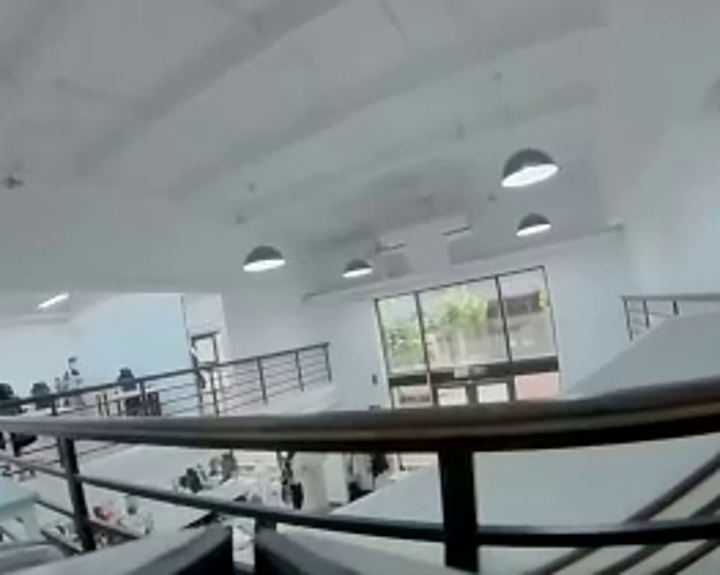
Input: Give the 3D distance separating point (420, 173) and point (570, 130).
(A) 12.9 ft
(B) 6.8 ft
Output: B
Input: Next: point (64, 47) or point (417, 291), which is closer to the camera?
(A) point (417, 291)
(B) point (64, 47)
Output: B
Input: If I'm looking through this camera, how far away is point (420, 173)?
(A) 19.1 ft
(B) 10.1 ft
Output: A
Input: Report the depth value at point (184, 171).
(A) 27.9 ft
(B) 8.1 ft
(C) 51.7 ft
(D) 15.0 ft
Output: D
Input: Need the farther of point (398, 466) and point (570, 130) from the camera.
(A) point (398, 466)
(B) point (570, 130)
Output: A
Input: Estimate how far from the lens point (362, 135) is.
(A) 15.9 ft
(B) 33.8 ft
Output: A
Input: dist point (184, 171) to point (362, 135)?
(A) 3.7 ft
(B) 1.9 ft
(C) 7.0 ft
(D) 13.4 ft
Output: C
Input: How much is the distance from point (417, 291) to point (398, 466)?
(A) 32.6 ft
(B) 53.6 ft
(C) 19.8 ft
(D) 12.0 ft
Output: D
